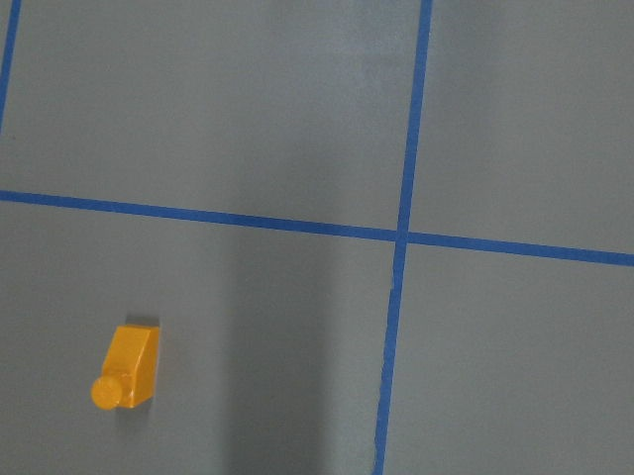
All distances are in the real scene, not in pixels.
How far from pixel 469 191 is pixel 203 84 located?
0.260 metres

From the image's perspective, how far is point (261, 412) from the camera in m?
0.404

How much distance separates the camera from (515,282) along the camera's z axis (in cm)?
38.8

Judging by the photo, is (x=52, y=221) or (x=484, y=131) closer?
(x=484, y=131)

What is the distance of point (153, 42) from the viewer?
17.06 inches

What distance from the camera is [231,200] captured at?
0.417 metres

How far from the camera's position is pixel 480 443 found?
38.4 cm

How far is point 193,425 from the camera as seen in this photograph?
1.343ft

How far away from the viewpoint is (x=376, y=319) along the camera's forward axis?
0.398 meters

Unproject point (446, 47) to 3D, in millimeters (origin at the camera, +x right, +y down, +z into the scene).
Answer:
(113, -166, 405)

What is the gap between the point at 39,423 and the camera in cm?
42.4

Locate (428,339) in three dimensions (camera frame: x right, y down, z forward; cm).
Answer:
(9.4, 8.9, 39.3)

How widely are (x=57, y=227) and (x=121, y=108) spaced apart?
0.418 ft

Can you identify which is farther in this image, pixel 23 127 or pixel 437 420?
pixel 23 127

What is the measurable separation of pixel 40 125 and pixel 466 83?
1.313ft

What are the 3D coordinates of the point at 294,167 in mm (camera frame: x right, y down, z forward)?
(-21, -62, 413)

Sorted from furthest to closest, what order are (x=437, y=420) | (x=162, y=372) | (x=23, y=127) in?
(x=23, y=127)
(x=162, y=372)
(x=437, y=420)

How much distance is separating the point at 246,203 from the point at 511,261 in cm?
23.7

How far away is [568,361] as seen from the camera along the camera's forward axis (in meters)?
0.381

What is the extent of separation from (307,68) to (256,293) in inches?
8.23

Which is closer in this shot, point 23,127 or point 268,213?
point 268,213

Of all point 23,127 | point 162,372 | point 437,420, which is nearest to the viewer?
point 437,420

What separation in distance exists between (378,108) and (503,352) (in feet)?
0.777
